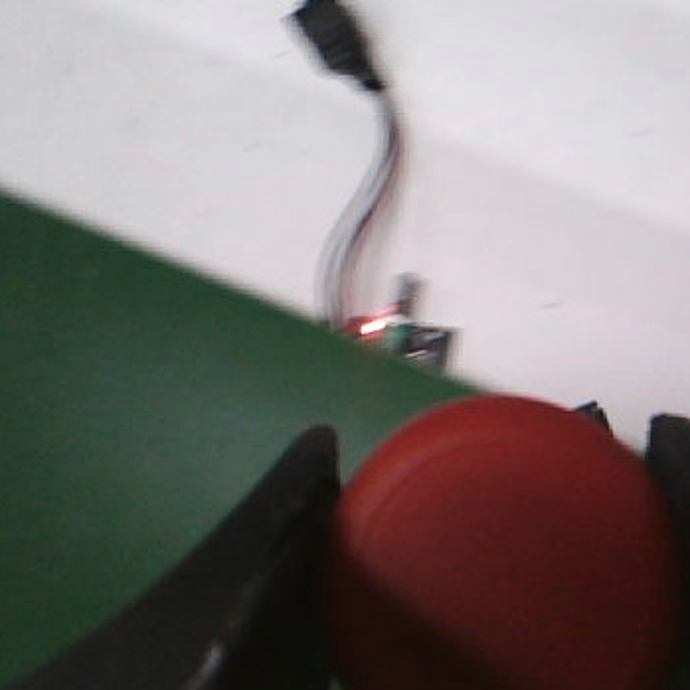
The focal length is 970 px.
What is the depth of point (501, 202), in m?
0.337
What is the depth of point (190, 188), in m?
0.347
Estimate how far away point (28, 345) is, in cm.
26.7
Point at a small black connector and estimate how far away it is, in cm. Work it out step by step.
Location: (323, 16)
Endpoints: (321, 59), (362, 31)
Size in the image = √((362 − 321)² + (59 − 31)²) = 50 px
True size ≈ 1.7 cm
Distance = focal length × true size ÷ size in the image = 970 × 1.7 ÷ 50 = 33.0 cm
